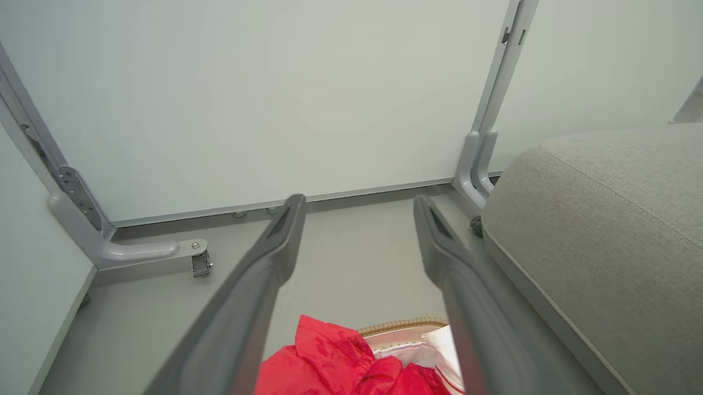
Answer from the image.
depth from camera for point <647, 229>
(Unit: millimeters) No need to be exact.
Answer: 348
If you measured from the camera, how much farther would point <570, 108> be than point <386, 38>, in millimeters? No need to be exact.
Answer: 261
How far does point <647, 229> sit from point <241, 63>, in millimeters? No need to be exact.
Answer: 734
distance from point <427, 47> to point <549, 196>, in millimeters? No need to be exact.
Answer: 416
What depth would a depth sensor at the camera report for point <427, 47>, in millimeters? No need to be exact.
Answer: 602
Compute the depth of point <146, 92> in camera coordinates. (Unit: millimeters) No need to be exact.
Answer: 509
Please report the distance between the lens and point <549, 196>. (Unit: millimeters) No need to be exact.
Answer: 470
